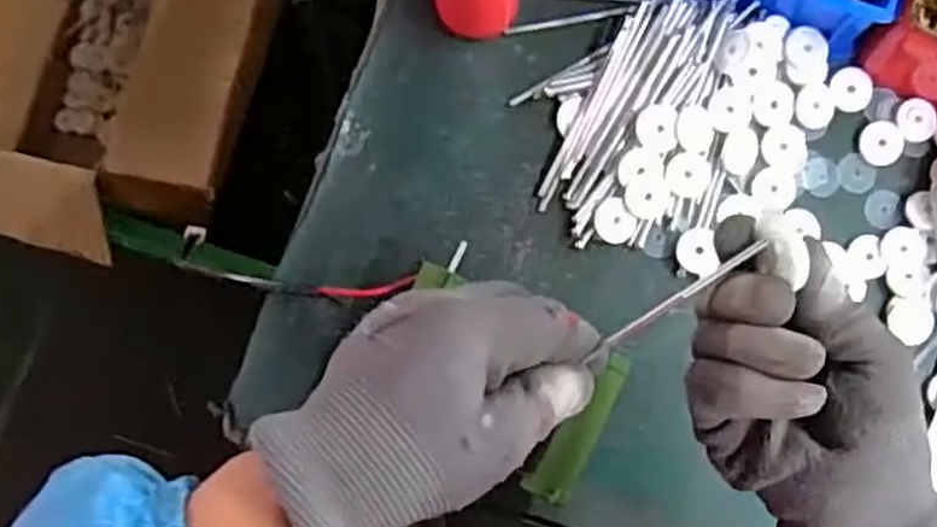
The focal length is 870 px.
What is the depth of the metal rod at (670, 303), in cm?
34.0
